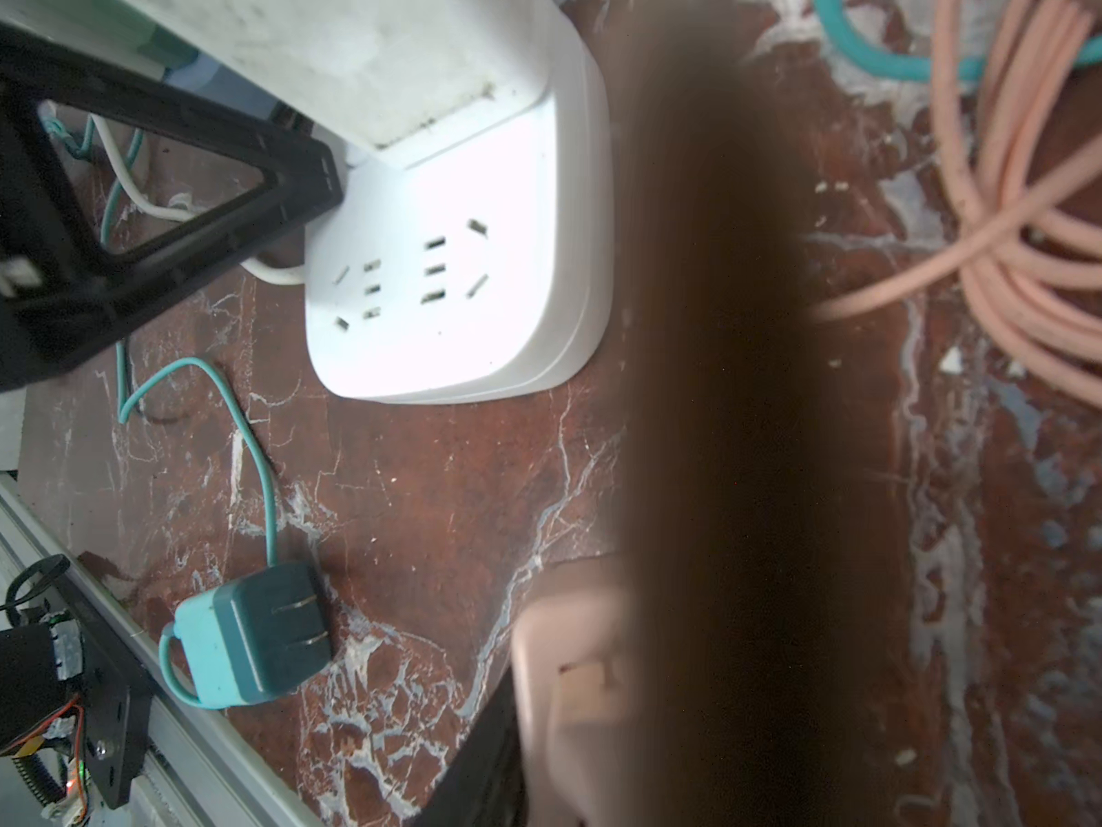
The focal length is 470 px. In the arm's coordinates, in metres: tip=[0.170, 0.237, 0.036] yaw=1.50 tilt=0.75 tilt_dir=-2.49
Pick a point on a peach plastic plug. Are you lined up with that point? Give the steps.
Peach plastic plug: pixel (575, 701)
Where the gripper would land, going straight down: (654, 637)
Error right in the image ≈ 0.013 m (measured parallel to the ground, though from here the point appears left of the landing spot)
Error up in the image ≈ 0.011 m (measured parallel to the ground, though from here the point appears below the landing spot)
Image right, in the arm's axes = (cos(yaw), sin(yaw)) = (cos(1.50), sin(1.50)) = (0.071, 0.997)
Image up, in the arm's axes = (-sin(yaw), cos(yaw)) = (-0.997, 0.071)
Move = error right × image right + error up × image up = 0.013 × (0.071, 0.997) + 0.011 × (-0.997, 0.071) = (-0.010, 0.014) m
New position = tip + move = (0.170, 0.237) + (-0.010, 0.014) = (0.160, 0.251) m
Distance to move = √((-0.010)² + 0.014²) = 0.017 m
Lined up (within 0.02 m)? 0.017 < 0.02, so yes
